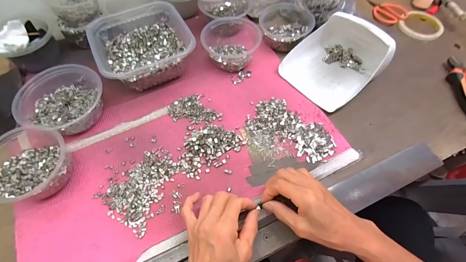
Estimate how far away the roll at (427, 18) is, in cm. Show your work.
Edges: (399, 19), (438, 37)
Physical size ≈ 10.4 cm
Size in the image = sqrt((438 - 399)^2 + (37 - 19)^2) = 43 px
Focal length ≈ 240 px
Depth = focal length * physical size / size in the image = 240 * 10.4 / 43 = 58.0 cm
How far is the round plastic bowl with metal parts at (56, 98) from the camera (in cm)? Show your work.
Edges: (12, 101), (102, 101)
Physical size ≈ 15.7 cm
Size in the image = 102 - 12 = 90 px
Depth = focal length * physical size / size in the image = 240 * 15.7 / 90 = 41.9 cm
